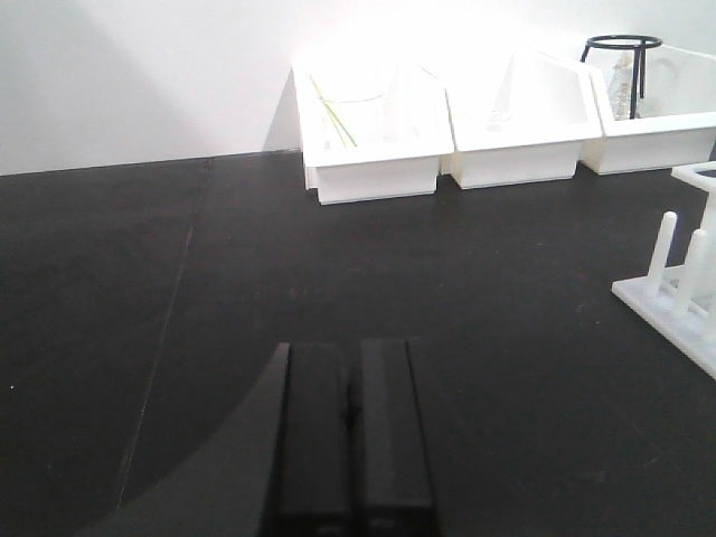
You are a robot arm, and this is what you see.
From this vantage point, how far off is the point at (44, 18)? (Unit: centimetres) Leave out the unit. 68.0
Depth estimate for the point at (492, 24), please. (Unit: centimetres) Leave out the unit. 74.7
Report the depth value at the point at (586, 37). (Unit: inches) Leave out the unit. 30.4
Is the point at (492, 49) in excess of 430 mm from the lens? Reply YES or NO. YES
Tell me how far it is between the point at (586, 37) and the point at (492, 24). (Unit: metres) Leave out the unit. 0.140
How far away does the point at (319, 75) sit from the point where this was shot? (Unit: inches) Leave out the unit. 29.2
